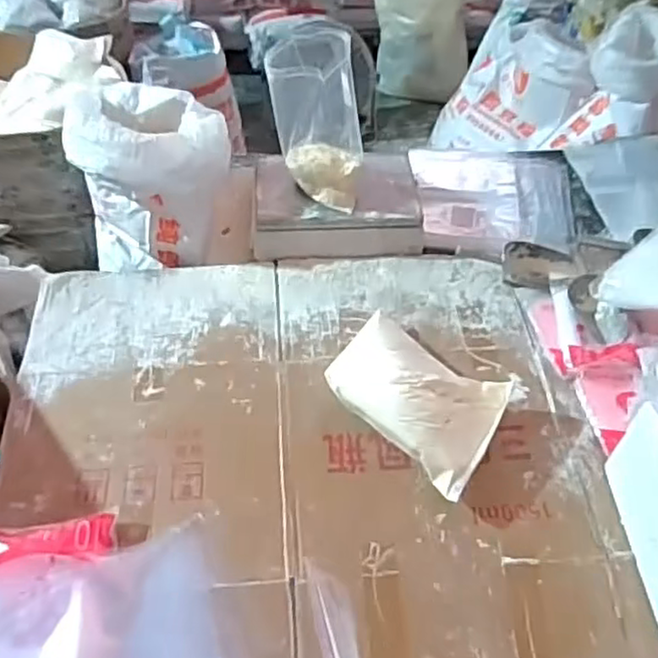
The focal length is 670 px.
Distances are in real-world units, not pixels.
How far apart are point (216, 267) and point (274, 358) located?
0.774ft

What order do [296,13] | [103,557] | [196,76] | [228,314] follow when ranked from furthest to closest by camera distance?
[296,13]
[196,76]
[228,314]
[103,557]

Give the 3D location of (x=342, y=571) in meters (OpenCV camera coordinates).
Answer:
(0.020, 0.341, 0.945)

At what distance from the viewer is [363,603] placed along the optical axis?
36.26 inches

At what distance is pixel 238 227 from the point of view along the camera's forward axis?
55.47 inches

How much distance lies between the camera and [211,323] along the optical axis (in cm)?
121.8

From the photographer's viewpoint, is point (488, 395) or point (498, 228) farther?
point (498, 228)

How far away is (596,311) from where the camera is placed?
1.198m

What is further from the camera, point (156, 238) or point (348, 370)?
point (156, 238)

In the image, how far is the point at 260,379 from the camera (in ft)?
3.776

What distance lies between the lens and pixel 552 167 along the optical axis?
1516 millimetres

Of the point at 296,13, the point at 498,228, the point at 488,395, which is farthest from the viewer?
the point at 296,13

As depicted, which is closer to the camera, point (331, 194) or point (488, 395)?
point (488, 395)

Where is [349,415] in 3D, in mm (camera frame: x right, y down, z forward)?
(34, 144, 1115)

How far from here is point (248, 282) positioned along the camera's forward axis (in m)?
1.272

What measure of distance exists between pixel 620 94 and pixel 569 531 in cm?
112.5

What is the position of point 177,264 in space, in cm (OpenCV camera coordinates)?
(-29.8, -12.7, 131.9)

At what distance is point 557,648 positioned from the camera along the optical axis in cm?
89.0

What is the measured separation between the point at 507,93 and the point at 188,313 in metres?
1.308

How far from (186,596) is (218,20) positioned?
2.365 metres

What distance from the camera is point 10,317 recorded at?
1407mm

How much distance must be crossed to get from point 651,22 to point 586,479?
124.3cm

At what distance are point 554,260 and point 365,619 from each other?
2.628ft
